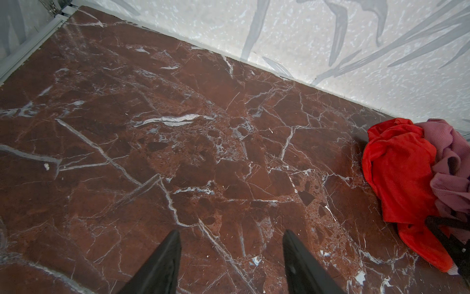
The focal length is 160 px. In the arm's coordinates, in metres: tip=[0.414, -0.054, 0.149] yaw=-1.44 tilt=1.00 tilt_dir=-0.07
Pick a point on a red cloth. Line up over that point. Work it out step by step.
Red cloth: pixel (399, 157)
Going straight down, the gripper lands at: (200, 244)
Gap right in the picture ≈ 0.331 m
Gap up in the picture ≈ 0.121 m
Picture right, in the arm's axes = (cos(yaw), sin(yaw)) = (cos(-1.44), sin(-1.44)) = (0.130, -0.991)
Picture up, in the arm's axes = (-sin(yaw), cos(yaw)) = (0.991, 0.130)
Move = gap right · picture right + gap up · picture up = 0.331 · (0.130, -0.991) + 0.121 · (0.991, 0.130) = (0.163, -0.312) m
Goal = tip + move = (0.414, -0.054) + (0.163, -0.312) = (0.577, -0.366) m
Distance to move = √(0.163² + (-0.312)²) = 0.352 m
Lined up before moving (within 0.02 m)? 0.352 ≥ 0.02, so no
